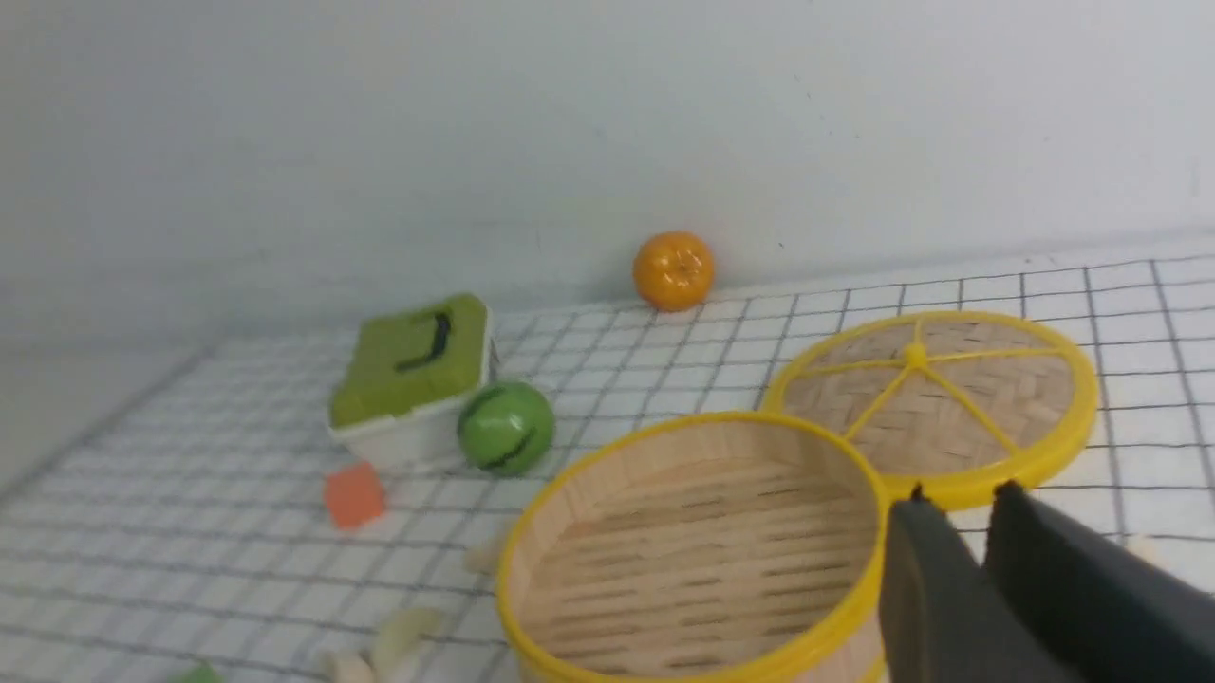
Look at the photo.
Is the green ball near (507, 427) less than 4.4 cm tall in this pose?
no
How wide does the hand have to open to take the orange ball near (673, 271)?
8 cm
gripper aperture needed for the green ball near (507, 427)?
8 cm
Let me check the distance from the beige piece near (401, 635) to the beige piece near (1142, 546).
44 cm
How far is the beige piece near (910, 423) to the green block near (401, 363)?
42 cm
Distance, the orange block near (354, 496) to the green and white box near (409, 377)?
11 cm
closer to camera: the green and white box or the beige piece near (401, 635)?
the beige piece
